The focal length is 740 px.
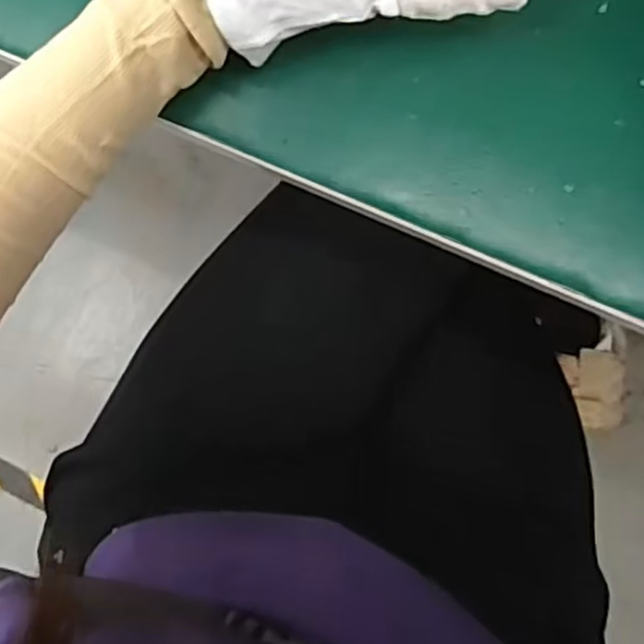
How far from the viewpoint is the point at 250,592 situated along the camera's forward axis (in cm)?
39.1

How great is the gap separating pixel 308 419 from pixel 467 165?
0.266 m

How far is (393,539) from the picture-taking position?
49.7 centimetres

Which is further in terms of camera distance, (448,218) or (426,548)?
(426,548)

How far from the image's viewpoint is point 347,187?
0.995ft

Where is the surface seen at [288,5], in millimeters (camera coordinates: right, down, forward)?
(-12, -115, 253)

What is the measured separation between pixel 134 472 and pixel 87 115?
1.015 feet

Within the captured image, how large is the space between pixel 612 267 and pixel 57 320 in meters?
0.920

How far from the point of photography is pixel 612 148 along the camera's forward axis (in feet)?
0.986

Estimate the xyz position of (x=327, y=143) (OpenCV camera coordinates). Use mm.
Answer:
(1, -75, 301)

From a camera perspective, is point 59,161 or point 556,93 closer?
point 59,161

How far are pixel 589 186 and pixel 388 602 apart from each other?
21.8cm

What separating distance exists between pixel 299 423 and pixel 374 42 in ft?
0.962

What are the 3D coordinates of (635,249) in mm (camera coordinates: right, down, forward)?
(118, -30, 304)

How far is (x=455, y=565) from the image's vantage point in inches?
18.81

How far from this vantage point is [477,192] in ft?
0.984

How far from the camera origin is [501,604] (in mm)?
458

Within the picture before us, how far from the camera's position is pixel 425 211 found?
0.302 m

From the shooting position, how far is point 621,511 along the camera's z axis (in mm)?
1193

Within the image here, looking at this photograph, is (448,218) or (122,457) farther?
(122,457)

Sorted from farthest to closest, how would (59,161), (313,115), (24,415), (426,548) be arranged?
1. (24,415)
2. (426,548)
3. (313,115)
4. (59,161)

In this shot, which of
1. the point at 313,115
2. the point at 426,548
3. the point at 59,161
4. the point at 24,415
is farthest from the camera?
the point at 24,415

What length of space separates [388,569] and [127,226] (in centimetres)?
79.5
